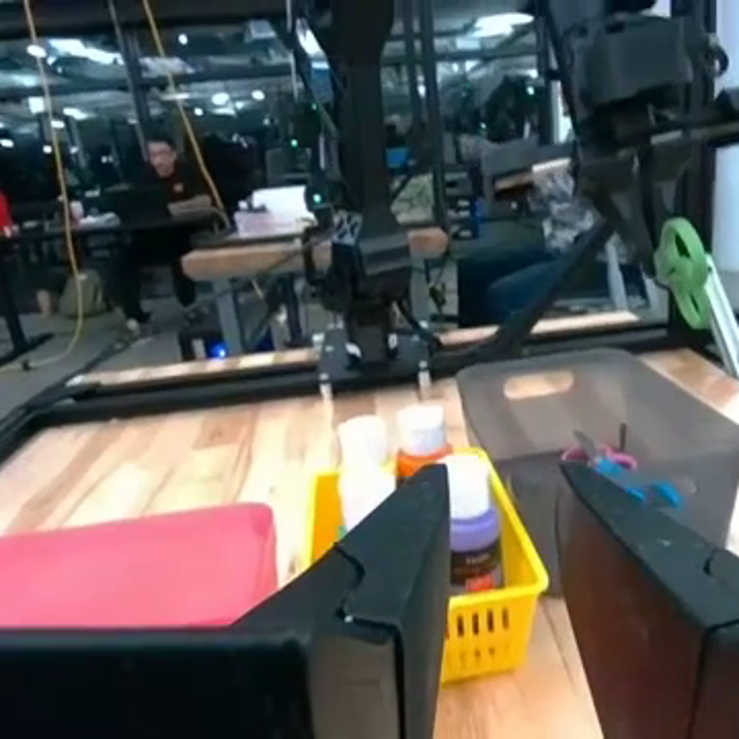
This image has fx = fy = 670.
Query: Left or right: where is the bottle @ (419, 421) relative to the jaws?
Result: It's left for the bottle @ (419, 421).
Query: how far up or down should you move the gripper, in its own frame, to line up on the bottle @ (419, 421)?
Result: Move 3.9 inches down.
